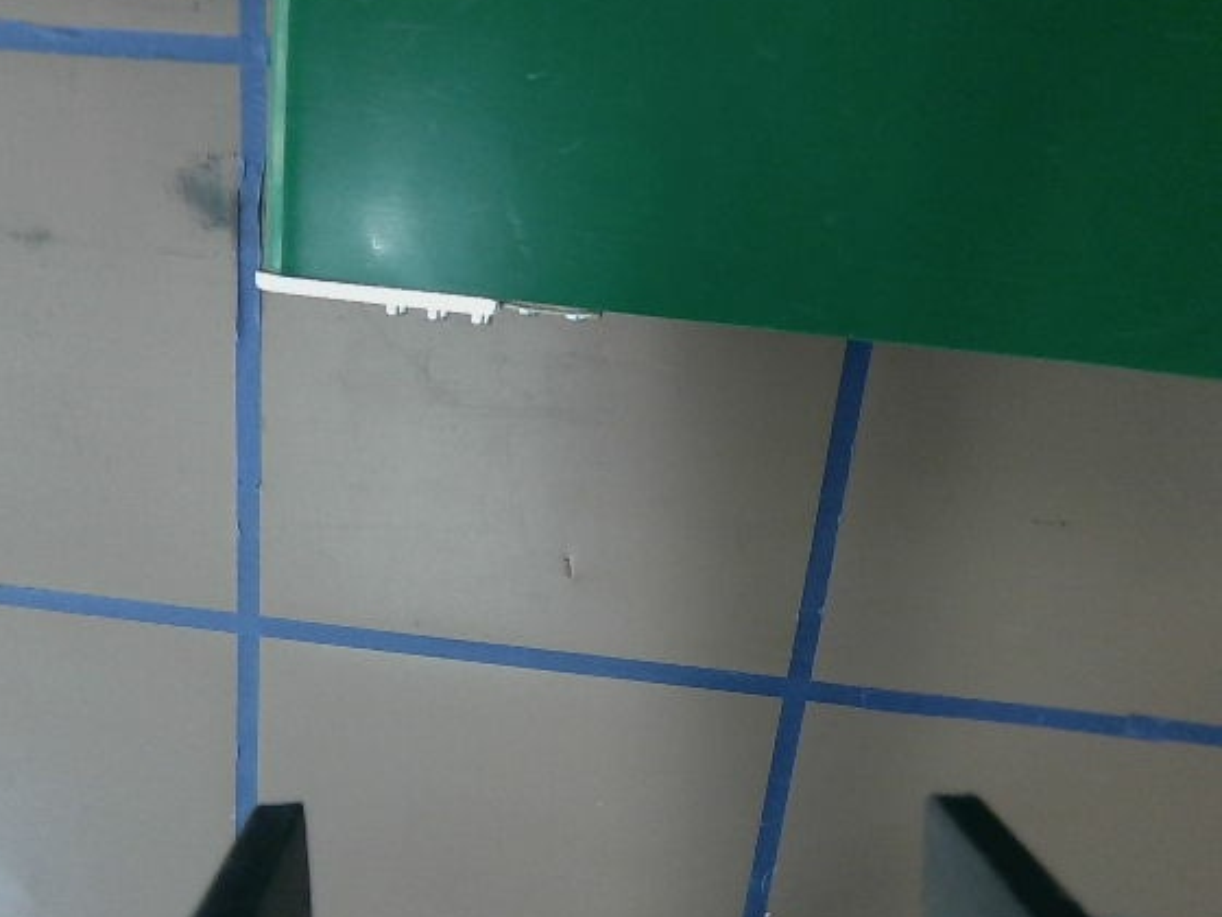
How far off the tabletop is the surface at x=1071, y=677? It's 0mm up.
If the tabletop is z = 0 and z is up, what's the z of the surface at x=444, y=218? It's 73mm up.
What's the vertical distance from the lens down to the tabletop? The camera is at 396mm.
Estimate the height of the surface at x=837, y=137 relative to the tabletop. Its height is 73mm.
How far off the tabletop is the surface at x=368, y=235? It's 74mm up.
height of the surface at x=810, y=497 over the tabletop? It's 0mm up.
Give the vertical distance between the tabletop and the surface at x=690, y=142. Its height is 73mm.
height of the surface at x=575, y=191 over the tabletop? Its height is 73mm.
